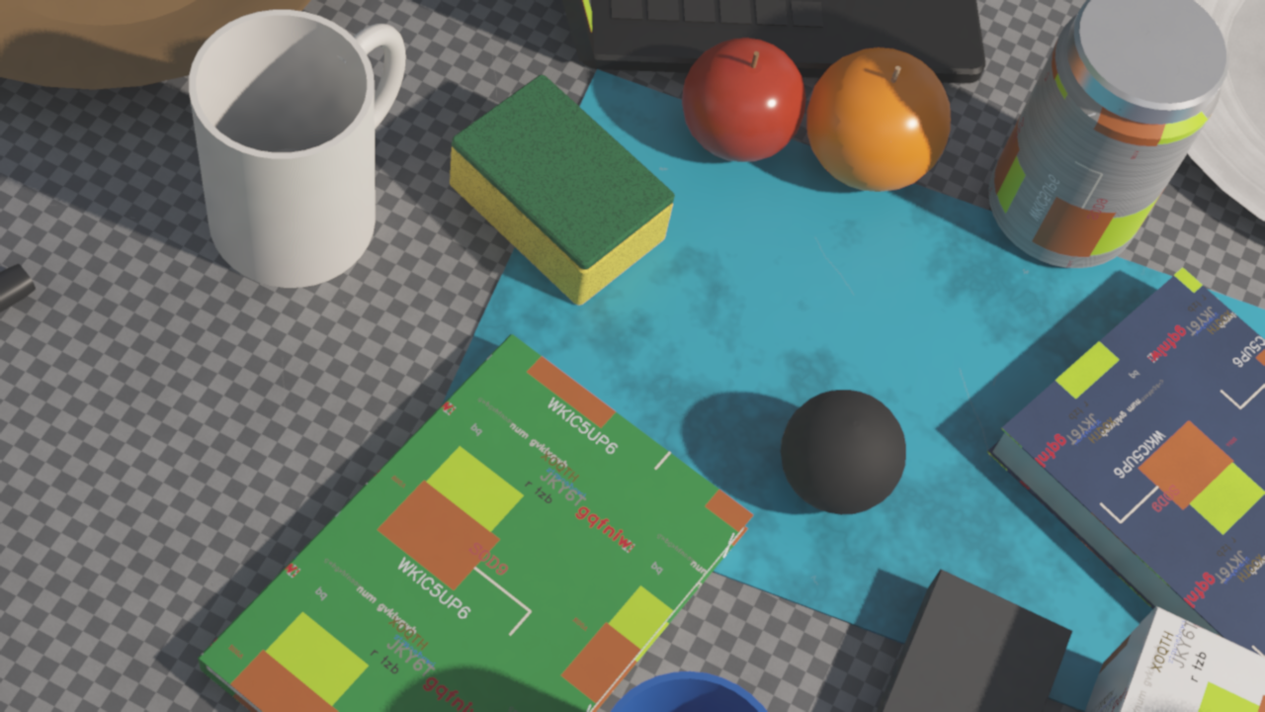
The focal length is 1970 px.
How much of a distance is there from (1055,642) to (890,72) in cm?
28.2

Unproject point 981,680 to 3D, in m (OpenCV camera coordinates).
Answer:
(0.151, 0.140, 0.849)

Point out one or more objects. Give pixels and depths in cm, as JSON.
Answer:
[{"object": "ball", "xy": [843, 452], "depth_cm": 86.0}, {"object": "jar", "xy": [1107, 128], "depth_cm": 87.9}]

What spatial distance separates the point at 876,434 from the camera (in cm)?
86.5

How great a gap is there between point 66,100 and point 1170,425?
1.821ft

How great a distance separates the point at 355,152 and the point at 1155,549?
1.310 feet

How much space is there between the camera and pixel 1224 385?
0.931 meters

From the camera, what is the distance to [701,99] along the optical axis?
37.60 inches

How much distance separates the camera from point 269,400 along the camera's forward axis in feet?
2.961

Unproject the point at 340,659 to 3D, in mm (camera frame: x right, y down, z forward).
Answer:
(-123, 128, 829)

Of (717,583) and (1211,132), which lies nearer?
(717,583)

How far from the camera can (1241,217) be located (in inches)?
39.89

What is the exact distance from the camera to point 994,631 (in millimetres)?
860

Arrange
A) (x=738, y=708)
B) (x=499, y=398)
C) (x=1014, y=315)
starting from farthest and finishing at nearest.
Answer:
1. (x=1014, y=315)
2. (x=499, y=398)
3. (x=738, y=708)

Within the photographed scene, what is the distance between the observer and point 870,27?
103.0cm

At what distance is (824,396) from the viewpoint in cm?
88.1

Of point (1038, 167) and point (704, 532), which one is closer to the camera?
point (704, 532)

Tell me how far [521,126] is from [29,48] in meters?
0.247
